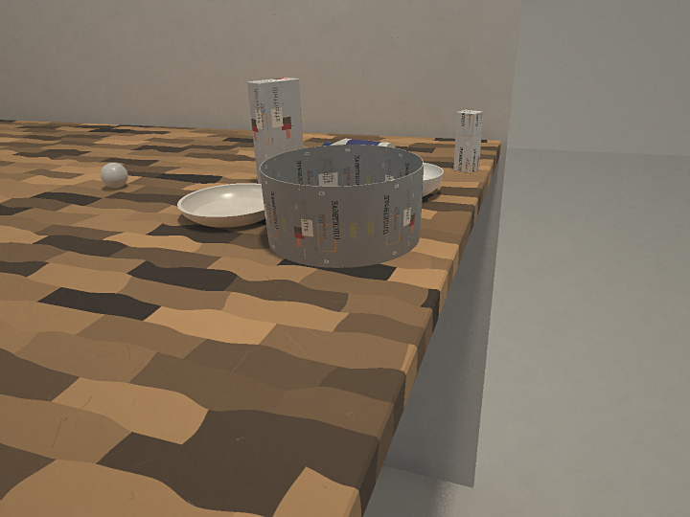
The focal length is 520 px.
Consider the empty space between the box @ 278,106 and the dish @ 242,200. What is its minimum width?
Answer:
4.0 centimeters.
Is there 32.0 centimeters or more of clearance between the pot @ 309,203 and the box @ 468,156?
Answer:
No.
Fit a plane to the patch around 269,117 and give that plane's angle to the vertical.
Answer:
0 degrees.
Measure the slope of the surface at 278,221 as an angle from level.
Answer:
88 degrees.
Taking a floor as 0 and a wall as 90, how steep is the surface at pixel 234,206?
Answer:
0 degrees.
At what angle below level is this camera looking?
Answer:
25 degrees.
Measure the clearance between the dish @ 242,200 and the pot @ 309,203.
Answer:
1.1 centimeters.
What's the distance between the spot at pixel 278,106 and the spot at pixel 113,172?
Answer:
26.2 centimeters.
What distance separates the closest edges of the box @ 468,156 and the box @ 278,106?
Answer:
23.0 centimeters.
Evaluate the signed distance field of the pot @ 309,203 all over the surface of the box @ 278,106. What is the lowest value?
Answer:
12.8 centimeters.
